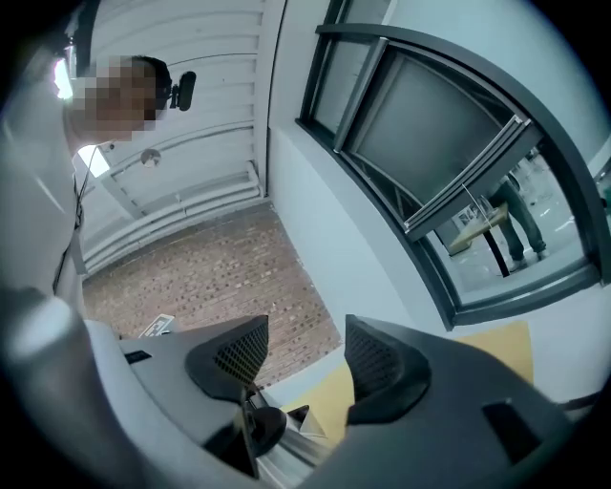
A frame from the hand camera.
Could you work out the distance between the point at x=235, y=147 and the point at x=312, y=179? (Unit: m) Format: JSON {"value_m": 1.24}
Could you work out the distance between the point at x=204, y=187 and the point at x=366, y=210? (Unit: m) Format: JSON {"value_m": 1.87}
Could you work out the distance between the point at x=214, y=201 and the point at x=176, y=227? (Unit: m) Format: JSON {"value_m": 0.66}
